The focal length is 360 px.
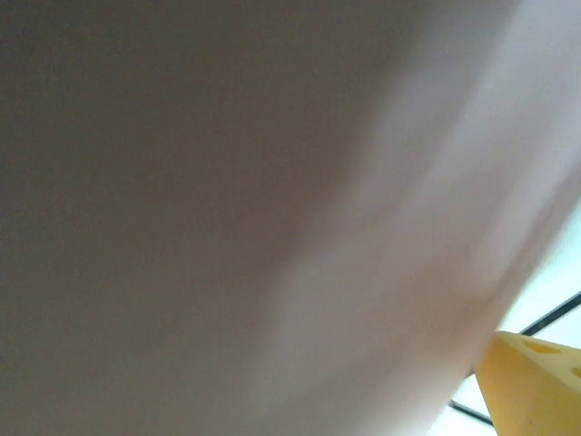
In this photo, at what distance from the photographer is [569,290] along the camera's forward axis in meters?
0.096

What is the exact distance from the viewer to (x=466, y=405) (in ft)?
0.428

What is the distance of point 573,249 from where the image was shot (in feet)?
0.293
